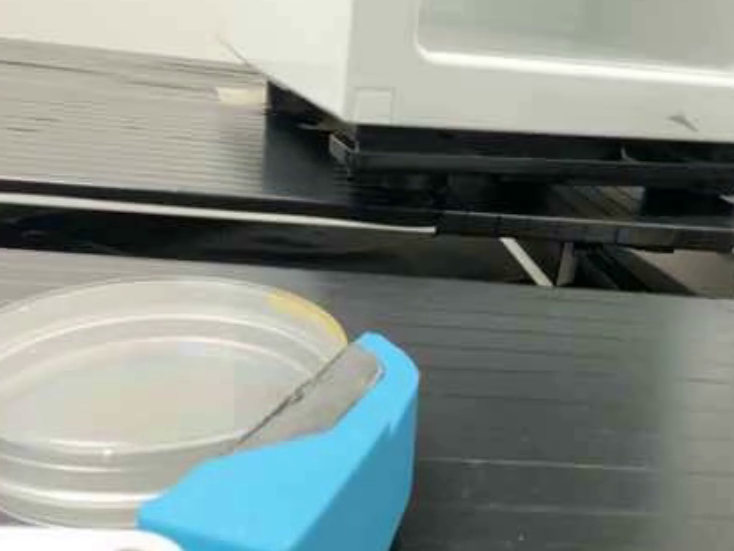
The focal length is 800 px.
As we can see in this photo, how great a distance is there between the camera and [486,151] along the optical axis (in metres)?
0.38

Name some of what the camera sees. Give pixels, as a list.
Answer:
- petri dish (109,392)

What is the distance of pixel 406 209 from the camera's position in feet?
1.21

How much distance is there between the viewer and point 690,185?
0.42 m

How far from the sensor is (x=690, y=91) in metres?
0.40
